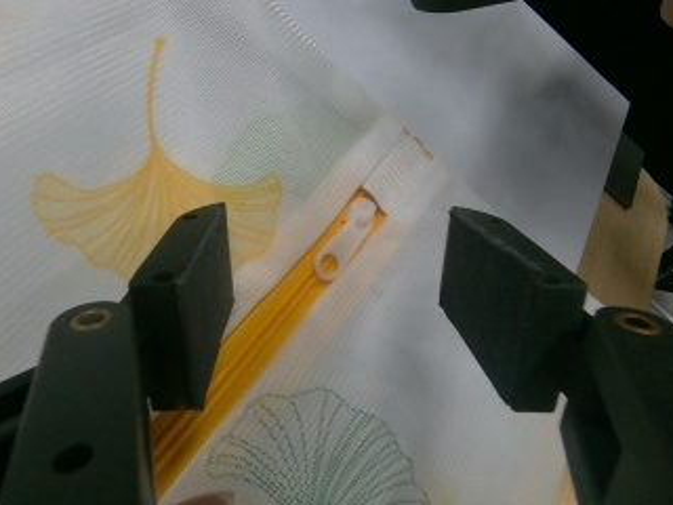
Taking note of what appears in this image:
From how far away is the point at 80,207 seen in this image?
99 mm

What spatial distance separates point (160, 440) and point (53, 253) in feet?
0.15

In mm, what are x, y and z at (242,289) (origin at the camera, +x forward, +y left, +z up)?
(110, 23, -9)

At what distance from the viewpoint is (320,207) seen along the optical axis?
0.12 metres

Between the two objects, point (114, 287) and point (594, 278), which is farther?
point (594, 278)

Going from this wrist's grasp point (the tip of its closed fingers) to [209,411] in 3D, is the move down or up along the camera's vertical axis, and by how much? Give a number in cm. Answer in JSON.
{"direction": "down", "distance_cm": 3.2}

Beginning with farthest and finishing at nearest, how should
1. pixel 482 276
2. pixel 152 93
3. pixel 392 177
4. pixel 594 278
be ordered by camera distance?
pixel 594 278 → pixel 392 177 → pixel 152 93 → pixel 482 276

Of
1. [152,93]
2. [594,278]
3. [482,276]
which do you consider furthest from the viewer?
[594,278]

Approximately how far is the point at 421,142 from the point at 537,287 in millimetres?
87

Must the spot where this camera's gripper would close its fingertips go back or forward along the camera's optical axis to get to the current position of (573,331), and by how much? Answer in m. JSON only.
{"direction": "back", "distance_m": 0.036}

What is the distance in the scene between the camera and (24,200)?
0.309 feet

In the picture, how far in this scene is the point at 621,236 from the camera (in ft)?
0.70

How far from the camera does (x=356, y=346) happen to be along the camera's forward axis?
118 mm

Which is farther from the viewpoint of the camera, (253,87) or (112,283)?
(253,87)

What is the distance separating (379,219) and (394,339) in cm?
3.4

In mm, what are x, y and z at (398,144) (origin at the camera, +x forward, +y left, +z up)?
(144, -19, 34)

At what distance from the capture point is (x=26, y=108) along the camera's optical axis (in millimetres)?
100

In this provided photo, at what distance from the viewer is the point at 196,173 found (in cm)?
11.3

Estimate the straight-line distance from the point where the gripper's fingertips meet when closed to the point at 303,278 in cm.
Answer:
1.3

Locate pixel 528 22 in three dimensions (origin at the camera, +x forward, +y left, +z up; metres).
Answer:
(0.207, -0.085, 0.102)

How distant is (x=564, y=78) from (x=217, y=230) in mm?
184

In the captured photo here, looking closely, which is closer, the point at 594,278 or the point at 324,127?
the point at 324,127

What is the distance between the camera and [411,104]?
15.7cm

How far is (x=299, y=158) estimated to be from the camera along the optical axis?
0.13 m

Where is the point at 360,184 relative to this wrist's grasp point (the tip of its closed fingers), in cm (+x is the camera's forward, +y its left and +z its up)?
(2.1, -0.4, 2.2)

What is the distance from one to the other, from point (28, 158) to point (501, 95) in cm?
16.1

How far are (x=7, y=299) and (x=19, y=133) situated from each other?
0.04m
